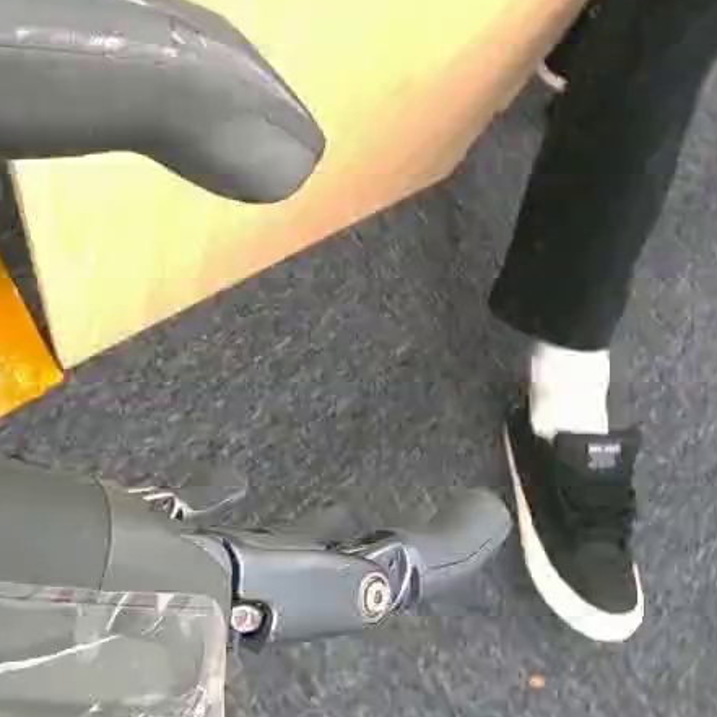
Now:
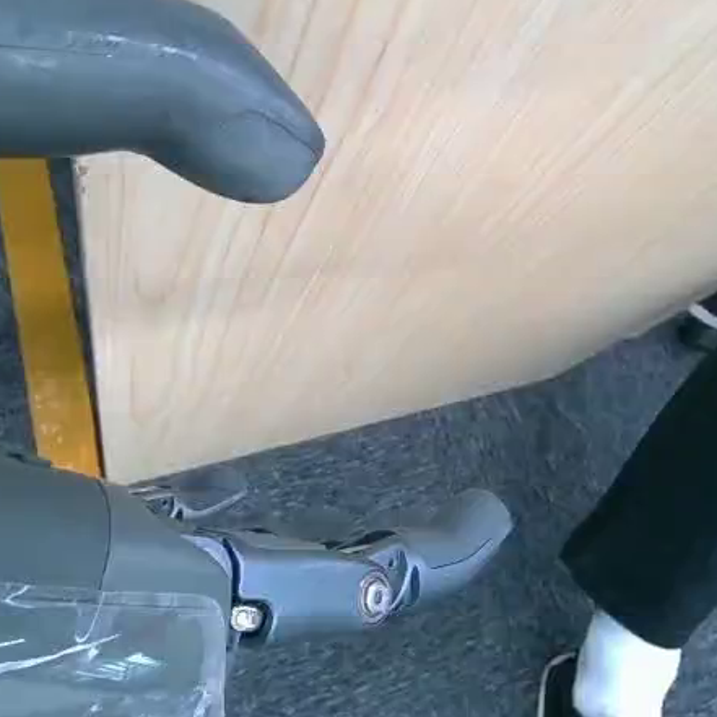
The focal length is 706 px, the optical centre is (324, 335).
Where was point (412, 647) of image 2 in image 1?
[384, 437]
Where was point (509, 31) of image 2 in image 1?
out of view
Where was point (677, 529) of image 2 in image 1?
[576, 242]
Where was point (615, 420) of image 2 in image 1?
[511, 202]
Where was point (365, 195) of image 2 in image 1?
out of view
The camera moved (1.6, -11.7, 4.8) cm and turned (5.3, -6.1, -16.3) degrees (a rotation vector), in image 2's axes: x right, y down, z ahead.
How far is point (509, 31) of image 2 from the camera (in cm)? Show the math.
Same point in image 1: out of view, so can't triangulate
Estimated depth ≈ 20.6 cm
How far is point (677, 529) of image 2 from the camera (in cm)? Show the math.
Same point in image 1: (576, 242)
Lens distortion: small
Without the rotation = (576, 242) rotated by (-5.3, 6.1, 16.3) degrees = (670, 393)
Parallax in y = 393 - 529 = -136 px
Pixels from centre = 393 - 335 = 58 px
Depth = (focal length · move down - pixels from centre · move ahead) / parallax = (706 · (-11.7) - 58 · 4.8) / (-136) = (-8260.2 - 278.4) / (-136) = -8538.6 / (-136) = 62.8 cm
